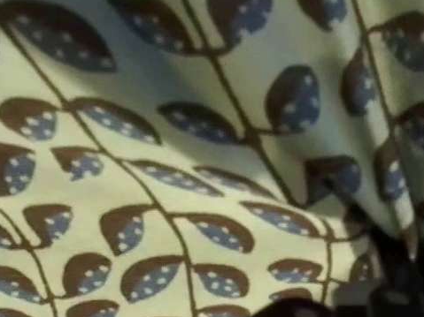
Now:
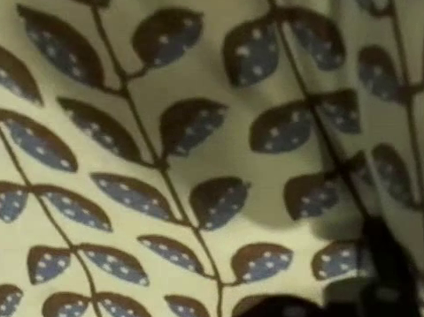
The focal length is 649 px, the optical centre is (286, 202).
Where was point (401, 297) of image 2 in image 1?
on the gripper
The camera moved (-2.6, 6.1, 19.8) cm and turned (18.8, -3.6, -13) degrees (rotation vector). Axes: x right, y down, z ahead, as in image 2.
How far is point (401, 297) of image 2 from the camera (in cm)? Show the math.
Same point in image 1: it moves with the camera, so can't triangulate
Depth ≈ 12.5 cm
